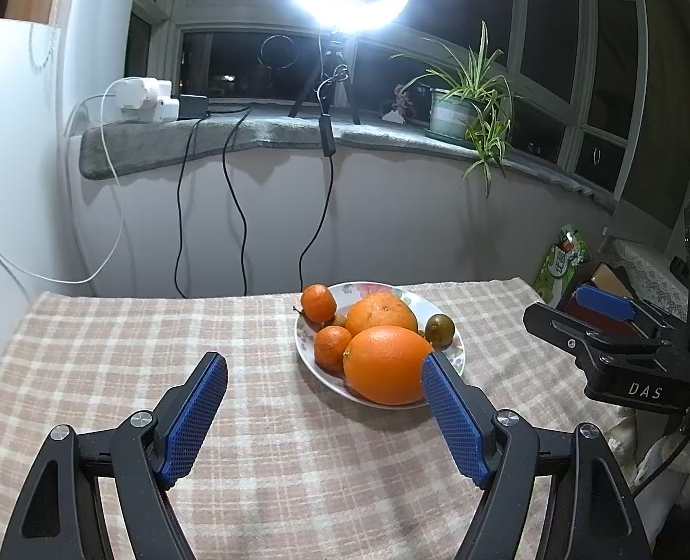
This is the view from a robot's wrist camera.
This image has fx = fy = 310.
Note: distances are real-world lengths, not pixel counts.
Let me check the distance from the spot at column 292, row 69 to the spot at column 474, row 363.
120.6 cm
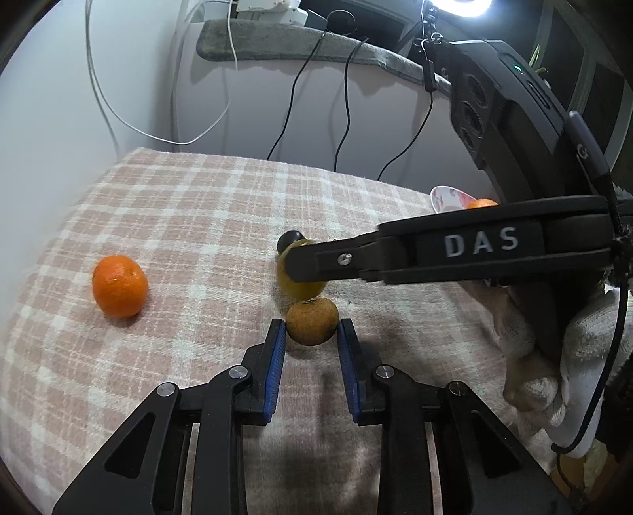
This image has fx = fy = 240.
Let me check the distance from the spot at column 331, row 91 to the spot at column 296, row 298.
39.5 cm
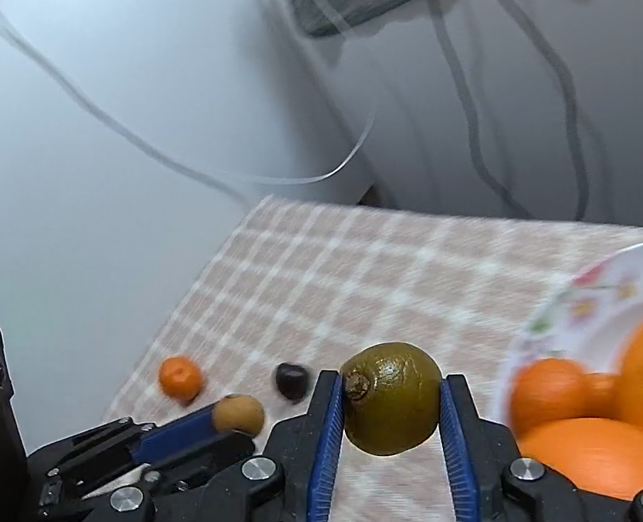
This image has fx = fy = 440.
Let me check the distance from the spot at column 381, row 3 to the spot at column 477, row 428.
42.2 cm
